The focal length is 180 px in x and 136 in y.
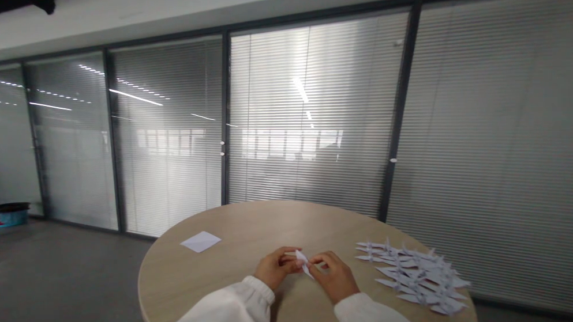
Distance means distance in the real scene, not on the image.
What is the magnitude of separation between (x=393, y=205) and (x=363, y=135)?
2.046 ft

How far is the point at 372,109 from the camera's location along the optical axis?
1210 millimetres

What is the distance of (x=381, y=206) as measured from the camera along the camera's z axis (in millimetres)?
1219

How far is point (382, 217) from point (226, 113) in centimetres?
138.9

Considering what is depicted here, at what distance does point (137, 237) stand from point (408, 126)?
2.780 meters

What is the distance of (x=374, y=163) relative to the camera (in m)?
1.218

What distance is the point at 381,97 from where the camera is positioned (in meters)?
1.216

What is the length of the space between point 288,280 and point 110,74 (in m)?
2.363

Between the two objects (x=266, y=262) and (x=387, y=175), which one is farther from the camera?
(x=387, y=175)

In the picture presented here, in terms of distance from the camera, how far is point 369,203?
127.7cm

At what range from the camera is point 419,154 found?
3.843 ft

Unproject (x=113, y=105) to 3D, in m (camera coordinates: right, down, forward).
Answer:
(-1.548, -0.660, 1.545)

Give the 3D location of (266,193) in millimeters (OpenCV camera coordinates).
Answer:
(-157, 324, 1369)

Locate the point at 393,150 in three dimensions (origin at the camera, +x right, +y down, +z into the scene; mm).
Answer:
(633, -84, 1172)

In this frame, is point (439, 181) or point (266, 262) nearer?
point (266, 262)

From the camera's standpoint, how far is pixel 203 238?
21.64 inches

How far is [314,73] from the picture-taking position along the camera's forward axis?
129.7 cm

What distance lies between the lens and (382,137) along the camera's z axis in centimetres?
118.2

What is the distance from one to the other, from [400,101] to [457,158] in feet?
1.825

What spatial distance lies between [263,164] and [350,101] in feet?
2.672
